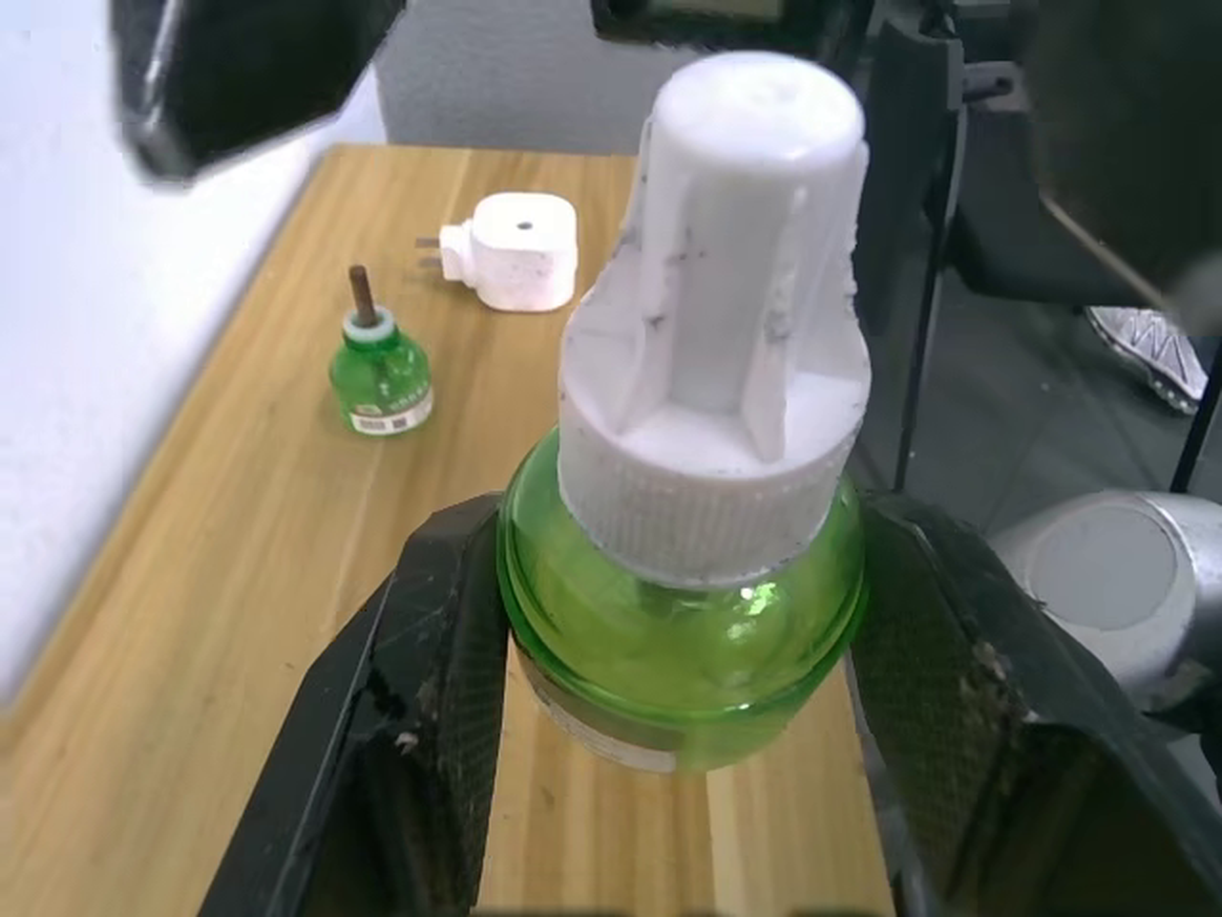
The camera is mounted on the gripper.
The mosquito repellent heater appears at a camera distance of thirty-nine centimetres.
The distance between the lens and the white screw cap is six centimetres.
